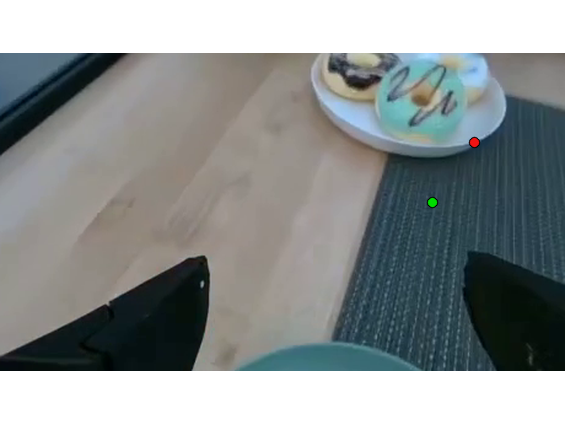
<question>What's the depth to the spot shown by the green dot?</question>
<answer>Approximately 33.2cm.</answer>
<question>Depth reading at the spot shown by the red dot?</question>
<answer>Approximately 34.1cm.</answer>
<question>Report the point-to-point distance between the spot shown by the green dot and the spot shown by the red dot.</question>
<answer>Approximately 6.9cm.</answer>
